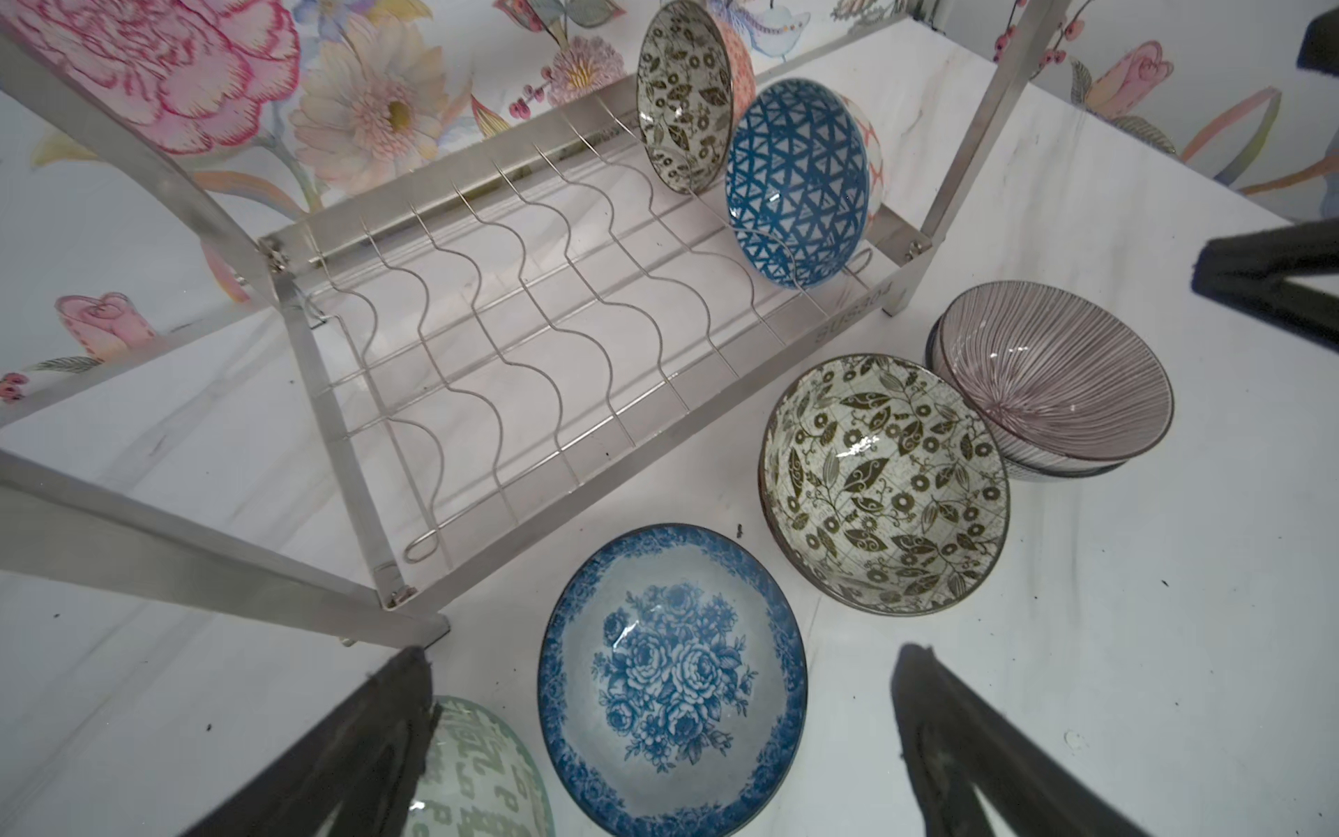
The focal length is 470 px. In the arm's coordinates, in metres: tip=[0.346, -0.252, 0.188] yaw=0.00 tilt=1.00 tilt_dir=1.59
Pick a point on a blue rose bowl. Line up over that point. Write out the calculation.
Blue rose bowl: pixel (674, 695)
Going straight down, the gripper lands at: (673, 695)
Gap right in the picture: about 0.001 m
Gap up in the picture: about 0.000 m
Picture right, in the arm's axes = (cos(yaw), sin(yaw)) = (cos(0.00), sin(0.00)) = (1.000, 0.000)
Picture up, in the arm's axes = (-sin(yaw), cos(yaw)) = (0.000, 1.000)
Move = gap right * picture right + gap up * picture up = 0.001 * (1.000, 0.000) + 0.000 * (0.000, 1.000) = (0.001, 0.000) m
Goal = tip + move = (0.346, -0.252) + (0.001, 0.000) = (0.347, -0.252) m
Distance to move = sqrt(0.001^2 + 0.000^2) = 0.001 m
Lined up to begin with (within 0.02 m)? 0.001 < 0.02, so yes
